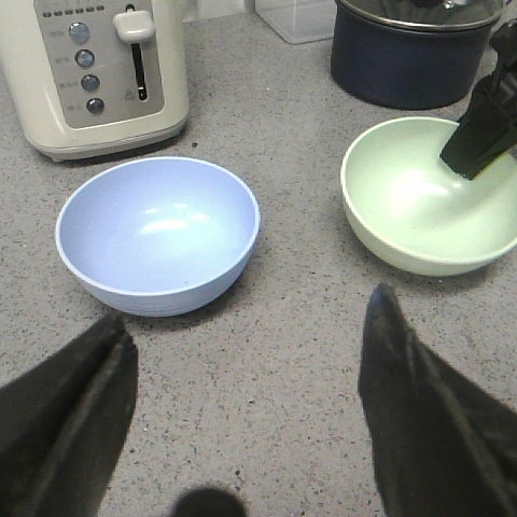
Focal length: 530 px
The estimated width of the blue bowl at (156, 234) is 127 mm.
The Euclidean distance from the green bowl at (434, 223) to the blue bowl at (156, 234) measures 220 mm.
